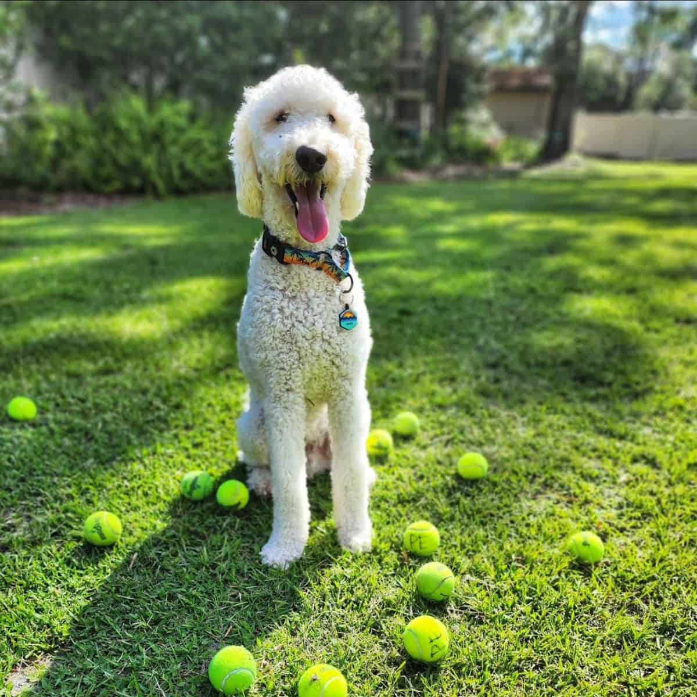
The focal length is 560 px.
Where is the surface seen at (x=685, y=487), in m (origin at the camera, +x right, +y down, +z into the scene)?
(1.57, 0.65, 2.64)

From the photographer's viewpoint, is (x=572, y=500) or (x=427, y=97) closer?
(x=572, y=500)

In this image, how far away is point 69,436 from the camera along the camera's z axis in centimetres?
301

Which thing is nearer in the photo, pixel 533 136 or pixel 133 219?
pixel 133 219

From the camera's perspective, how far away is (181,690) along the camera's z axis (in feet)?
5.66

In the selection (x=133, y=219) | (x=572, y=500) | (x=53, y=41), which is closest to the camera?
(x=572, y=500)

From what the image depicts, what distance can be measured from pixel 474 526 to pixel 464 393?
1.22m

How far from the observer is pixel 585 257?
6305 millimetres

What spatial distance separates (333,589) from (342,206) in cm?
148

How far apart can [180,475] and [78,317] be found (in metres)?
2.35

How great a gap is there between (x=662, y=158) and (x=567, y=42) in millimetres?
9520

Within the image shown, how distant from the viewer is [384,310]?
15.7 ft

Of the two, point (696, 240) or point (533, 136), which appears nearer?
point (696, 240)

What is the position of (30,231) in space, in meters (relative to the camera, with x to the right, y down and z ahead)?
(-4.13, -1.52, 7.34)

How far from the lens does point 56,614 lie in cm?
197

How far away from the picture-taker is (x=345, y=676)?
1761 millimetres

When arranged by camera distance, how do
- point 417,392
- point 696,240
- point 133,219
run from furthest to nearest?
point 133,219, point 696,240, point 417,392

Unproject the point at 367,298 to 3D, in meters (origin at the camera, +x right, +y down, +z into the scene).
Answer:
(0.17, -0.45, 5.03)

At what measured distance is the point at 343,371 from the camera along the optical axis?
7.23 ft

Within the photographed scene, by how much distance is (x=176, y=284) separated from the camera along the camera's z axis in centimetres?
529

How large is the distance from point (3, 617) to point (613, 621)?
2.11 m

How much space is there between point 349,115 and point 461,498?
1720 mm

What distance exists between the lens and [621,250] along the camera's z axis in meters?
6.57
